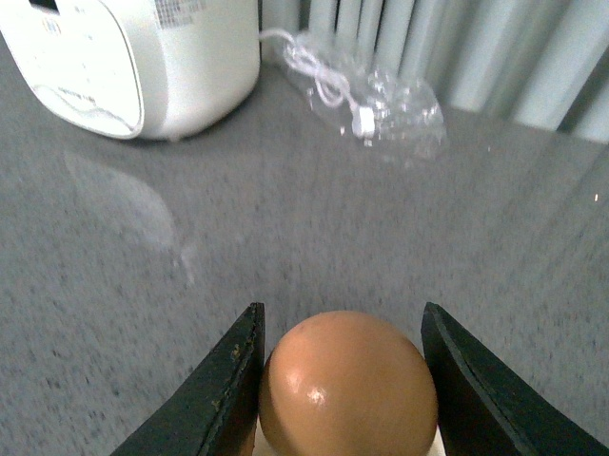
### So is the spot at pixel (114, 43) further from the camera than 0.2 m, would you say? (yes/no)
Yes.

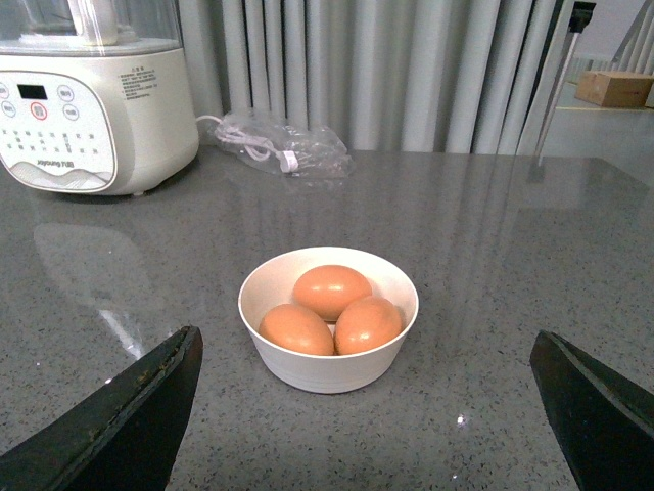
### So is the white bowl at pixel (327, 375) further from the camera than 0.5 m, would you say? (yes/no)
No.

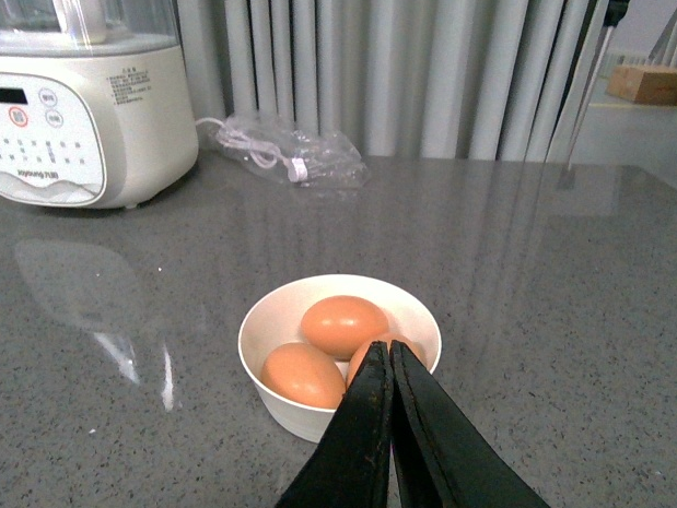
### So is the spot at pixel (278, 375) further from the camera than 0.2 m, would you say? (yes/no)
Yes.

